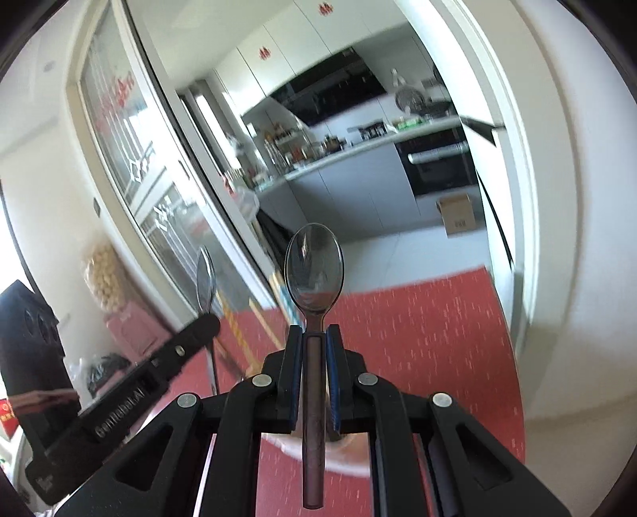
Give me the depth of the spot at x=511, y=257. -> Depth: 0.4 m.
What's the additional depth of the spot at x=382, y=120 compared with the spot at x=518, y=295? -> About 1.3 m further away.
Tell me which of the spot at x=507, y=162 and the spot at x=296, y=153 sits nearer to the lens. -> It's the spot at x=507, y=162.
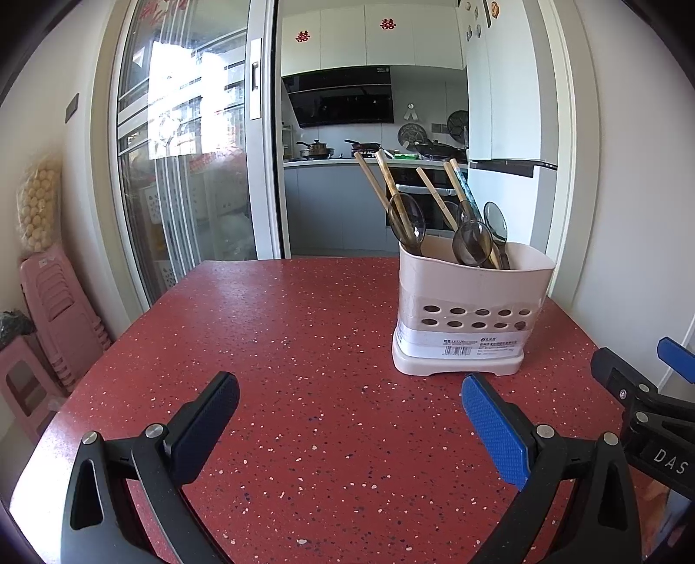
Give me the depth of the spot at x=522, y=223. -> Depth: 0.6 m.
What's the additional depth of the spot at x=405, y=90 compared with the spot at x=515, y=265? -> About 1.6 m further away.
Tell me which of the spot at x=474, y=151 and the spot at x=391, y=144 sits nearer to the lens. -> It's the spot at x=474, y=151.
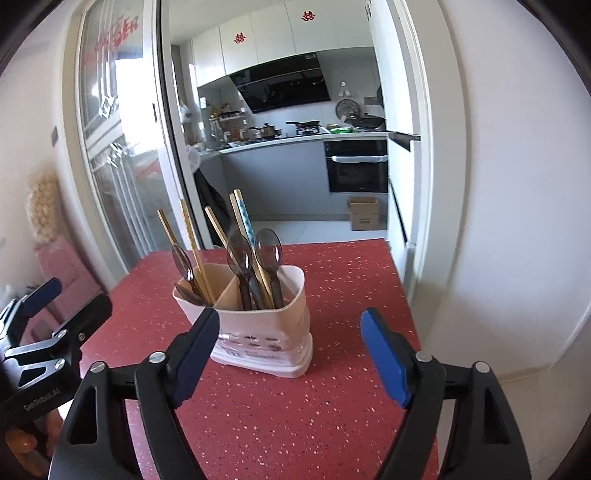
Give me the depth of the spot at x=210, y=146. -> Depth: 2.2 m.
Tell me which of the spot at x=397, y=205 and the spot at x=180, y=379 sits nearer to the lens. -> It's the spot at x=180, y=379.
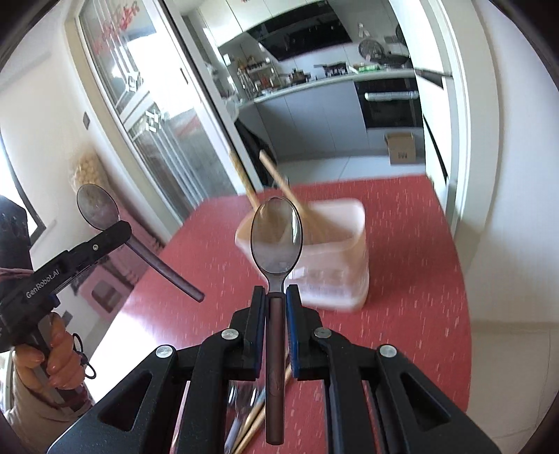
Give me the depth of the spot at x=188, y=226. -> Depth: 0.7 m.
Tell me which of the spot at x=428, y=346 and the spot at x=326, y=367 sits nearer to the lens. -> It's the spot at x=326, y=367.
